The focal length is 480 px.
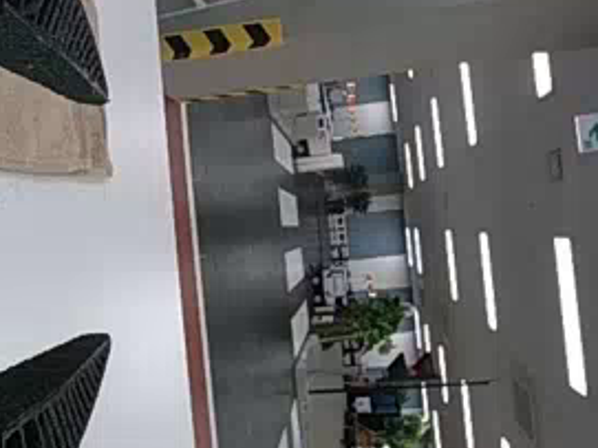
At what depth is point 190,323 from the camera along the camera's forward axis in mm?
2935

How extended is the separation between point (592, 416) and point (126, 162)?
4.30m

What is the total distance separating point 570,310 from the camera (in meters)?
3.83

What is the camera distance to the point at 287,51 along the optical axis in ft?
7.78

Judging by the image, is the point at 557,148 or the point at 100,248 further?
the point at 557,148

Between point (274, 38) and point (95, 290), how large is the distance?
1.97 meters

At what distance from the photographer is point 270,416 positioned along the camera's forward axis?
15.577ft

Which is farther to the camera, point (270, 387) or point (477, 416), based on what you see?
point (477, 416)

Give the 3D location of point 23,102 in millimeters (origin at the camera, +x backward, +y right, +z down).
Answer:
(-354, -207, -91)

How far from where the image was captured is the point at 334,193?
29.166 feet

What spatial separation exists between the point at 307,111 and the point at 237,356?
4815mm

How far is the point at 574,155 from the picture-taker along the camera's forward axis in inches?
139.64

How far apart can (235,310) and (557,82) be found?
312.3cm

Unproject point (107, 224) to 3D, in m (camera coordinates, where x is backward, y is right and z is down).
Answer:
(-0.465, -0.187, 0.000)

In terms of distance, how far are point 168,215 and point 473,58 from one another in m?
2.57

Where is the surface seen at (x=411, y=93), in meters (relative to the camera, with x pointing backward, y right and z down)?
(-8.568, 2.014, -2.343)

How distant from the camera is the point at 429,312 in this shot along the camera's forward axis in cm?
862.3

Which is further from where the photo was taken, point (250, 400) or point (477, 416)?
point (477, 416)

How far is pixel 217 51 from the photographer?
7.312 feet

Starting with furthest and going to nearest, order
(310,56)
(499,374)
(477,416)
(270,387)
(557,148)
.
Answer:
1. (477,416)
2. (499,374)
3. (270,387)
4. (557,148)
5. (310,56)

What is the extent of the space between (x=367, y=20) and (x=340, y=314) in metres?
7.14

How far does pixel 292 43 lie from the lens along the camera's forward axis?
2.25 meters

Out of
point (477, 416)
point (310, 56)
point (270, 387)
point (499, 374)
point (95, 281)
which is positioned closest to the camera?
point (95, 281)
